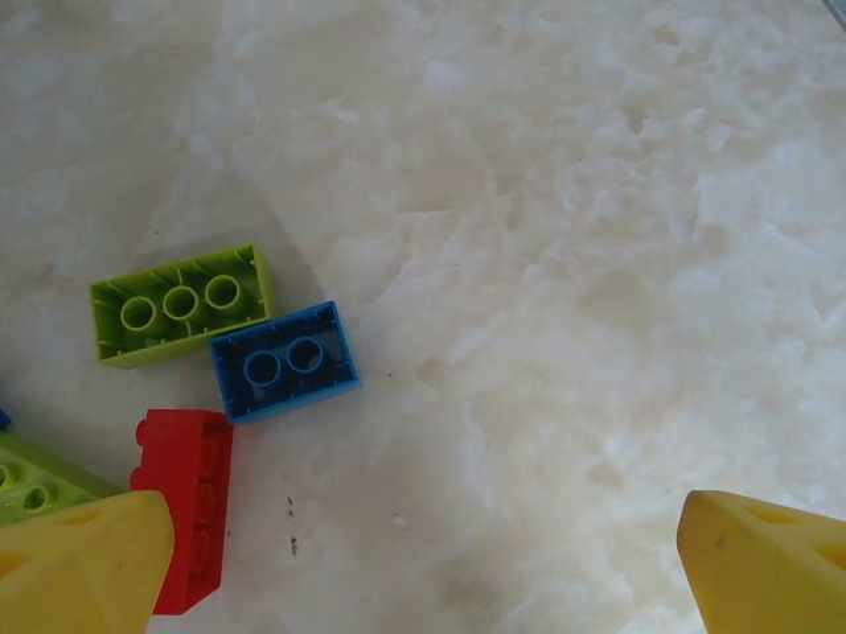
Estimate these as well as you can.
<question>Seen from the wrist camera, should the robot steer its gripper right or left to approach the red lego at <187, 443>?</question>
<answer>Left.</answer>
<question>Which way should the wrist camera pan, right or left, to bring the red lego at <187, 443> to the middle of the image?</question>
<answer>Left.</answer>
